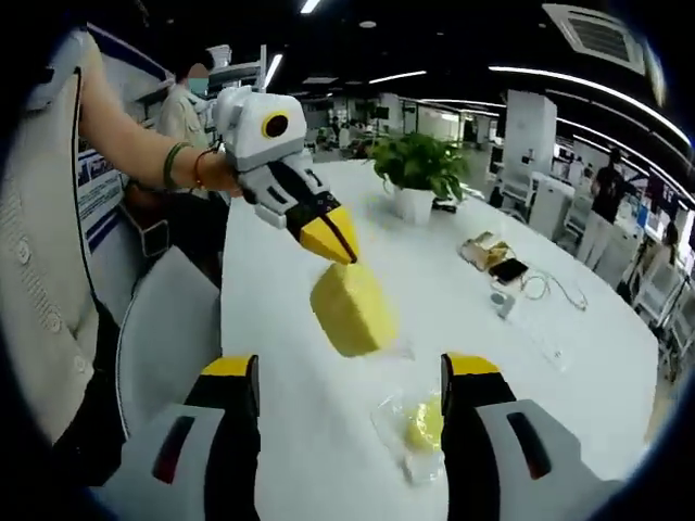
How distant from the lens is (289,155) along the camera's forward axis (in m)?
0.213

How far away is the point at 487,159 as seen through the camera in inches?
160.83

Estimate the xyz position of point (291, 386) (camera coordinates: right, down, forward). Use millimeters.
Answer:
(-93, 209, 317)

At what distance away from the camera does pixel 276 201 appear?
0.189 metres

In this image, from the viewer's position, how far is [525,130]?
3.309 metres

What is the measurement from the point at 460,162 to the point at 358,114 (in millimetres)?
5682

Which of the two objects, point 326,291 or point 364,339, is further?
point 326,291

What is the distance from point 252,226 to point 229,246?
153 millimetres

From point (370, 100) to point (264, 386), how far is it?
250.66 inches

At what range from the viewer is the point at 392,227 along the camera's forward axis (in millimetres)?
774

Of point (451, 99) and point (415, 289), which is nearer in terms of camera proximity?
point (415, 289)

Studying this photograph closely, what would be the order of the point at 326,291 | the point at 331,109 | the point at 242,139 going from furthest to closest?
the point at 331,109 → the point at 326,291 → the point at 242,139

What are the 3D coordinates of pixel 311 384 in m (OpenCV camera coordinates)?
(-0.061, 0.205, 0.323)

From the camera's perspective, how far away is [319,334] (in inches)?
16.11

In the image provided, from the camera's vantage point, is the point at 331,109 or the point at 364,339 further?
the point at 331,109

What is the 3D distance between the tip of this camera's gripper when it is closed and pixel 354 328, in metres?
0.066

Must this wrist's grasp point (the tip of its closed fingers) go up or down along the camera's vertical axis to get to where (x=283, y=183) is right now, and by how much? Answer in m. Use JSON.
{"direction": "up", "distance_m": 0.126}

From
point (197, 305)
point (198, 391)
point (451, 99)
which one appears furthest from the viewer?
point (451, 99)

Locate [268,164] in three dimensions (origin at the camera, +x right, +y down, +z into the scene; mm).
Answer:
(-80, -92, 204)

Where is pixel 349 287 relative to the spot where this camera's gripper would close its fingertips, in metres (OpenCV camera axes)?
(-0.011, -0.030, 0.063)

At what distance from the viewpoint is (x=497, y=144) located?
3998mm

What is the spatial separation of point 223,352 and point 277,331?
0.119 meters

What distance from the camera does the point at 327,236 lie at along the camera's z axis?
18.8 cm

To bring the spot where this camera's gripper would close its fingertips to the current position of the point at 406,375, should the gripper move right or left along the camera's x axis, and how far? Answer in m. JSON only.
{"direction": "right", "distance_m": 0.084}

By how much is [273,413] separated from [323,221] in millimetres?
295

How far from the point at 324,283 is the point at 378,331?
66mm

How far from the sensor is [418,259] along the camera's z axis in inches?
24.02
